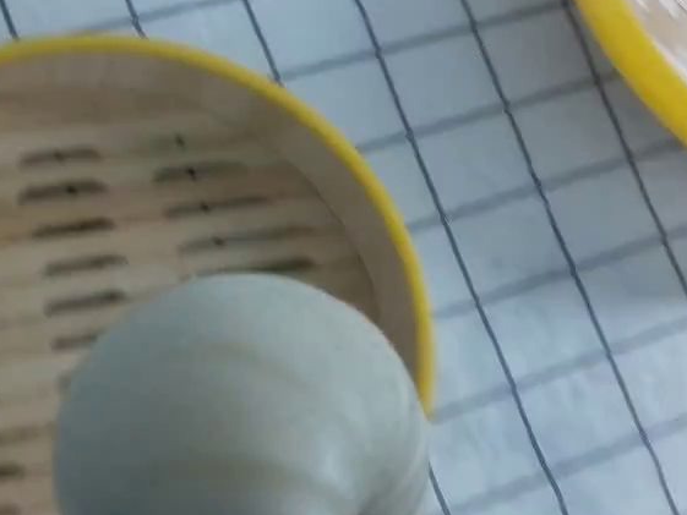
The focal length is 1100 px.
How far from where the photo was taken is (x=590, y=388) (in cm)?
48.6

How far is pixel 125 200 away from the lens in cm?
39.5

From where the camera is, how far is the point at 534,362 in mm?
480

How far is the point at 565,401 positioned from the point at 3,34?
27.9cm

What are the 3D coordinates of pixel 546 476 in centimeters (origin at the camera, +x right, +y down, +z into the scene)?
(8.4, 9.1, 46.6)

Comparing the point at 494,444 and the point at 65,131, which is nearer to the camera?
the point at 65,131

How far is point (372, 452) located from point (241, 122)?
0.955ft

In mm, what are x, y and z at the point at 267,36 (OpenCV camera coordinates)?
(-33, -95, 483)

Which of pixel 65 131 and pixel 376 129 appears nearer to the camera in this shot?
pixel 65 131

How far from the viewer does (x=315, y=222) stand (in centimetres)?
40.2

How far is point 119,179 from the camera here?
0.395 meters

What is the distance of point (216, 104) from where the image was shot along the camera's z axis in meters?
0.387

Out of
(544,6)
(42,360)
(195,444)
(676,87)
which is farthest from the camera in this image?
(544,6)

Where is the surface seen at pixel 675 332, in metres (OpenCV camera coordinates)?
(0.146, 0.034, 0.509)

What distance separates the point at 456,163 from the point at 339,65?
0.218 feet

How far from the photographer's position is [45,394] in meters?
0.368

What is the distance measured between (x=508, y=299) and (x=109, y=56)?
20.6 cm

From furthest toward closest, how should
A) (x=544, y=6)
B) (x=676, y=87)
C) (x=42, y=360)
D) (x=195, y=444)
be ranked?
(x=544, y=6) > (x=676, y=87) > (x=42, y=360) > (x=195, y=444)

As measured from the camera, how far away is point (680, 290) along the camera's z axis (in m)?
0.516

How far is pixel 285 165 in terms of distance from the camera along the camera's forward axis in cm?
39.6

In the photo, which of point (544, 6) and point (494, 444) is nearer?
point (494, 444)

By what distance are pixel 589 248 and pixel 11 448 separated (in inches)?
10.74

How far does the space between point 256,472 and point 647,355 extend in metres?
0.428
